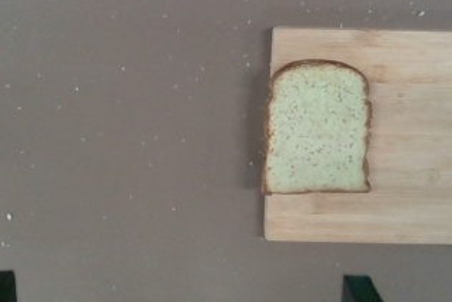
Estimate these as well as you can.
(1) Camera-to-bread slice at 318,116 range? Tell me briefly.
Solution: 56.7 cm from the camera.
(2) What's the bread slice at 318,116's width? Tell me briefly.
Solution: Probably around 10.5 cm.
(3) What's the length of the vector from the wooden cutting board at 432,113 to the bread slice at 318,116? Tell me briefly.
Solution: approx 12.1 cm
